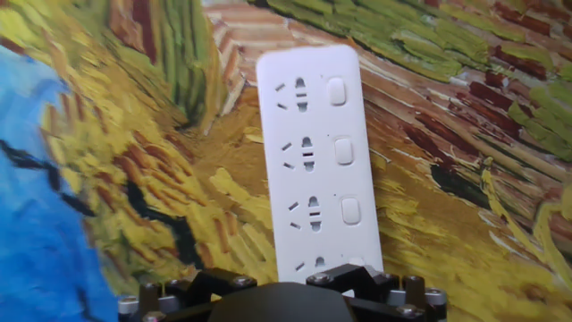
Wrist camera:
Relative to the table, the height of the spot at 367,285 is 0.157 m.
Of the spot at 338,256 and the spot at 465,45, the spot at 338,256 is higher.
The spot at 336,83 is 0.030 m above the table.
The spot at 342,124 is 0.029 m above the table.
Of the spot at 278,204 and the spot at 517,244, the spot at 517,244 is lower.
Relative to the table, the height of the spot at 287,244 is 0.027 m.
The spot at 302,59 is 0.028 m above the table.
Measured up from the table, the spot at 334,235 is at 0.030 m.
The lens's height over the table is 0.308 m.
